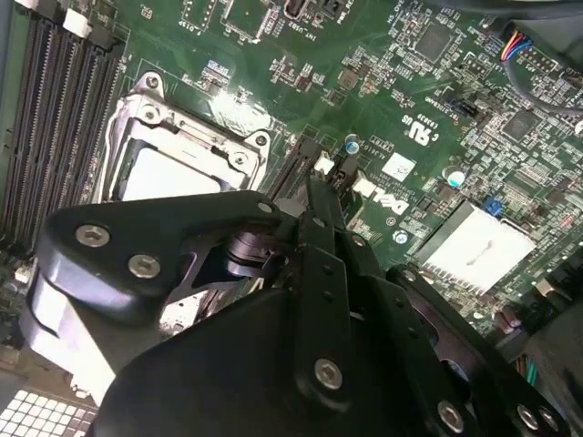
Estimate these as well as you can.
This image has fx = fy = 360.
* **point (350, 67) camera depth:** 15.9 cm.
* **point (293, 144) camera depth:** 17.7 cm.
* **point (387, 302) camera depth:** 9.4 cm.
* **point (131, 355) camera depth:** 6.7 cm.
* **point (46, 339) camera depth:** 7.7 cm.
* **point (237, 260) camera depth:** 11.1 cm.
